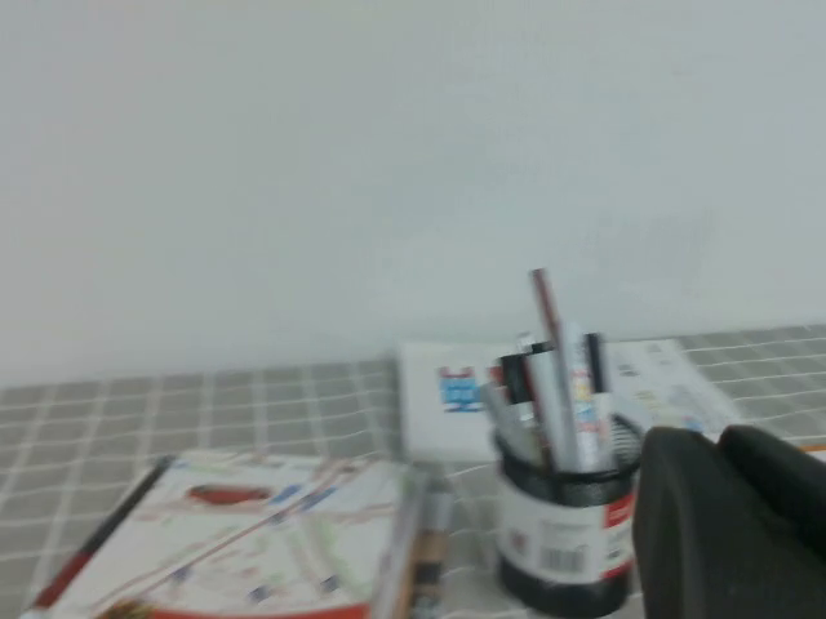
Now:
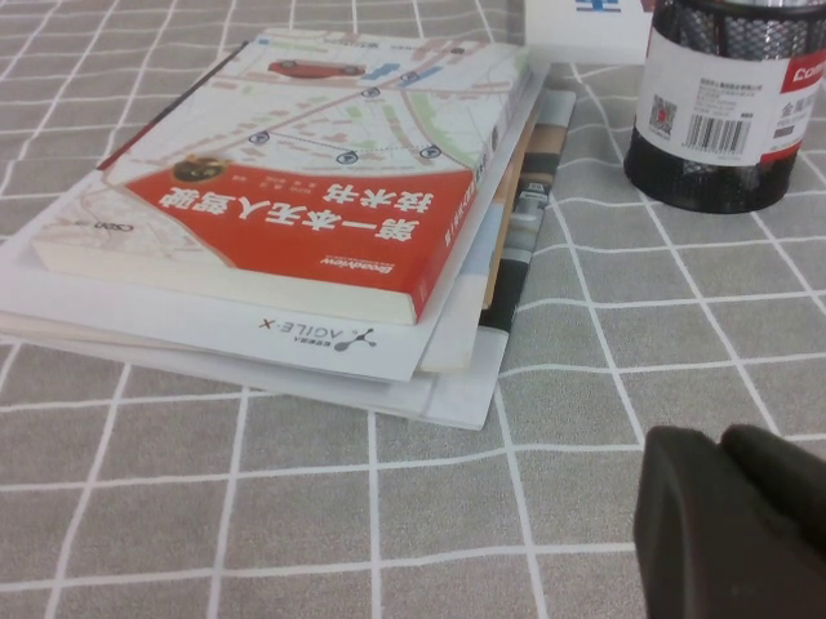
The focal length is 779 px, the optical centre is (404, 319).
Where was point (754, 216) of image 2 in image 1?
out of view
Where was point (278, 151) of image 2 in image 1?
[196, 590]
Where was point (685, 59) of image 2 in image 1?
[528, 503]
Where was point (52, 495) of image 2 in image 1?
out of view
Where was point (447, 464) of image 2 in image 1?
out of view
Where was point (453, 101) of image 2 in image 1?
[348, 525]
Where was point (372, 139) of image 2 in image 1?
[279, 572]
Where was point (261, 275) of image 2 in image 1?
out of view
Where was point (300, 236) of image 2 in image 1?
out of view
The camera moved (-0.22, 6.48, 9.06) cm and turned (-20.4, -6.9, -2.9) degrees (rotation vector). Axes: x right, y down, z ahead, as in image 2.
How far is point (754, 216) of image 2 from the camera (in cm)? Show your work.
In image 1: out of view, so can't triangulate
Depth ≈ 37.7 cm
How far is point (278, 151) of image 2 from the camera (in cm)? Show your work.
In image 1: (196, 590)
Lens distortion: small
Corrected for the turn = (196, 590) rotated by (20.4, 6.9, 2.9) degrees = (297, 292)
Parallax in y = 292 - 151 = 141 px
Pixels from centre = 292 - 319 = -27 px
Depth = (focal length × move down - pixels from centre × move ahead) / parallax = (779 × 6.48 - (-27) × 9.06) / 141 = (5047.92 - (-244.62)) / 141 = 5292.54 / 141 = 37.5 cm
